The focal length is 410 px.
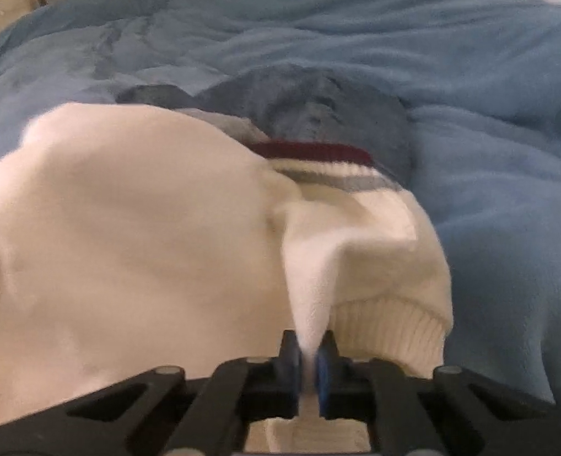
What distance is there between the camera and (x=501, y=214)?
20.5 centimetres

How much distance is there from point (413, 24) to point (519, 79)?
23.4cm

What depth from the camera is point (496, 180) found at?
24.7 cm

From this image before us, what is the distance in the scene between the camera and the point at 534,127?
33.4 cm

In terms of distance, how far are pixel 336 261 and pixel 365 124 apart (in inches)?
8.15

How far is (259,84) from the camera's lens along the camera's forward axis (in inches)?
14.78

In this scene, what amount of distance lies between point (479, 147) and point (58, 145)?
11.52 inches

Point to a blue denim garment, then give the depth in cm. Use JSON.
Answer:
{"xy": [314, 100], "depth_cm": 32.0}

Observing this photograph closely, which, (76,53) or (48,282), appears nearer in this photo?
(48,282)

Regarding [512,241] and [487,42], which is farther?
[487,42]

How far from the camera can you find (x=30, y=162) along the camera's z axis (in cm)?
16.6

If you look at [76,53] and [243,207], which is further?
[76,53]

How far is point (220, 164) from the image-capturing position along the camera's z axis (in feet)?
0.583

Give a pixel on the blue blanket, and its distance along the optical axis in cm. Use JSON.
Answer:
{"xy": [540, 128], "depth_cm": 32.9}

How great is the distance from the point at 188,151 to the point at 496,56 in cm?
37.6

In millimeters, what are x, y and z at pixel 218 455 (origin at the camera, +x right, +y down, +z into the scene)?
(-11, 37, 60)

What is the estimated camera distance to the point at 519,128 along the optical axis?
33.9 cm

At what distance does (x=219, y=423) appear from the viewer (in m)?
0.070

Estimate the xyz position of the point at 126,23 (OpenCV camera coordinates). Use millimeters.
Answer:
(-510, -663, 1157)
